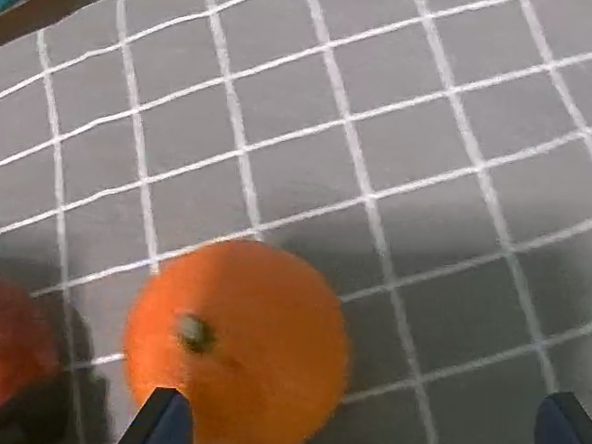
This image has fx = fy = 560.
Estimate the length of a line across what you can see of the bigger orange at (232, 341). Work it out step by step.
Real size ≈ 5.9 cm
Endpoints: (159, 273), (322, 425)
Apparent size = √((322 − 159)² + (425 − 273)²) = 223 px
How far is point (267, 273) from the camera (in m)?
0.142
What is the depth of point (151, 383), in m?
0.133
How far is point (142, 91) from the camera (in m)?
0.211
